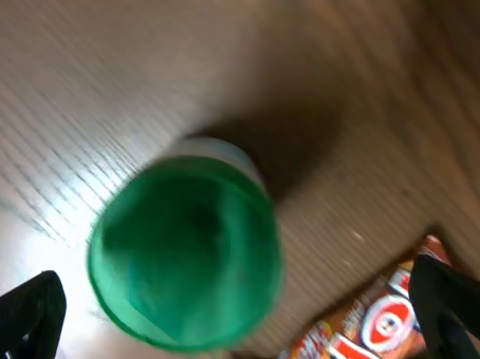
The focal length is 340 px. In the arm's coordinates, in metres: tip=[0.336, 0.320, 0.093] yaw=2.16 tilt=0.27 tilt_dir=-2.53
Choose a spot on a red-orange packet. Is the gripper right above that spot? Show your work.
Red-orange packet: pixel (370, 331)
Spot straight below the gripper: (229, 201)
Error right in the picture ≈ 0.077 m
Error up in the picture ≈ -0.067 m
Picture right, in the arm's axes = (cos(yaw), sin(yaw)) = (cos(2.16), sin(2.16)) = (-0.556, 0.831)
Picture up, in the arm's axes = (-sin(yaw), cos(yaw)) = (-0.831, -0.556)
Move = error right × picture right + error up × picture up = 0.077 × (-0.556, 0.831) + (-0.067) × (-0.831, -0.556) = (0.013, 0.101) m
Target = tip + move = (0.336, 0.320) + (0.013, 0.101) = (0.349, 0.421) m
Length of the move = √(0.013² + 0.101²) = 0.102 m
Lined up (within 0.02 m)? 0.102 ≥ 0.02, so no
